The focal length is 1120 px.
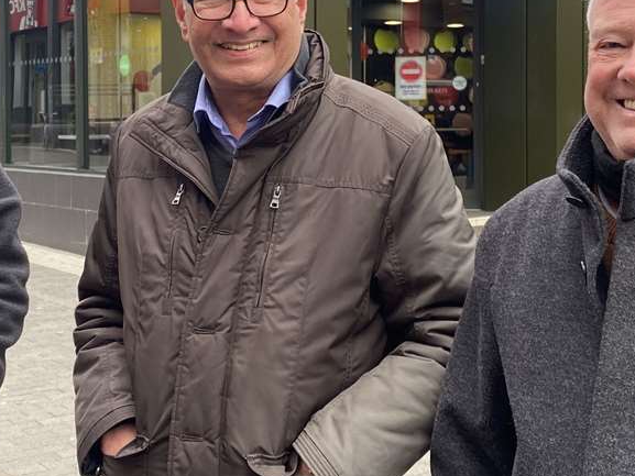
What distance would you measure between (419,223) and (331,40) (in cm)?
766

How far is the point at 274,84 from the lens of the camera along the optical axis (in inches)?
87.0

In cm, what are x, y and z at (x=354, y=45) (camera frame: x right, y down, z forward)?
(44, -227, 1309)

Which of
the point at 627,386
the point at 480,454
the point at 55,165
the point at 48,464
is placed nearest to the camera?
the point at 627,386

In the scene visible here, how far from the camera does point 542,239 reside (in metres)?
1.77

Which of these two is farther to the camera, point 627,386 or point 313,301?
point 313,301

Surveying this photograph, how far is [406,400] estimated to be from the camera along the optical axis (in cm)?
207

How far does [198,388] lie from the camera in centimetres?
208

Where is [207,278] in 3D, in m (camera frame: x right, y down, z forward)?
(-0.21, 0.07, 2.11)

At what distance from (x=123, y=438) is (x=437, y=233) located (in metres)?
0.72

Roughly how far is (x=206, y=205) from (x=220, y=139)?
15cm

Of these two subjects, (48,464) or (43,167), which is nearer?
(48,464)

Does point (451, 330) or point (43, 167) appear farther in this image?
point (43, 167)

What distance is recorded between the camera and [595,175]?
1728 mm

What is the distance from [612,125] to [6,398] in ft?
17.7

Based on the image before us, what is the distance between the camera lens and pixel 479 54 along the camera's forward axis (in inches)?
492

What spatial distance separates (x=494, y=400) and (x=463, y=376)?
0.07 m

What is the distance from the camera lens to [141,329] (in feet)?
7.16

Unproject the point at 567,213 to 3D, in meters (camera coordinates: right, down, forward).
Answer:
(0.39, -0.04, 1.77)

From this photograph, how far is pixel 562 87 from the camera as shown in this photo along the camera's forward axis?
1155 centimetres

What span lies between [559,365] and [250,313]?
62 centimetres

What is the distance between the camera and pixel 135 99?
11.0 meters

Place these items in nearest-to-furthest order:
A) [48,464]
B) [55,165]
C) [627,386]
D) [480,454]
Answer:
[627,386] → [480,454] → [48,464] → [55,165]
